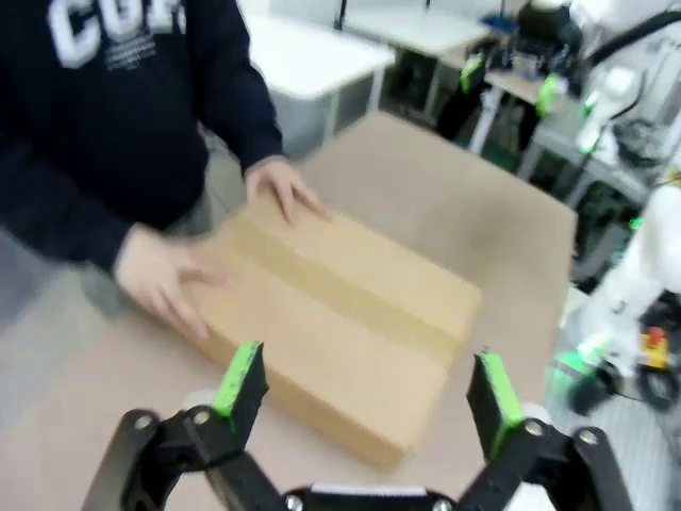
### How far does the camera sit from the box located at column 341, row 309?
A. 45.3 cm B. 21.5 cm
A.

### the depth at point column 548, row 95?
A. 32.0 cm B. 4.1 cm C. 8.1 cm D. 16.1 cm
A.

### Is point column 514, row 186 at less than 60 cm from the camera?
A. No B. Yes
A.

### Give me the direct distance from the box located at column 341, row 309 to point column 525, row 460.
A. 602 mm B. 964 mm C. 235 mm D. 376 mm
D.

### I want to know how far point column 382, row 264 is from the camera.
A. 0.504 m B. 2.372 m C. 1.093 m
A.

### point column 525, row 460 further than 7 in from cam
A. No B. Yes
A.

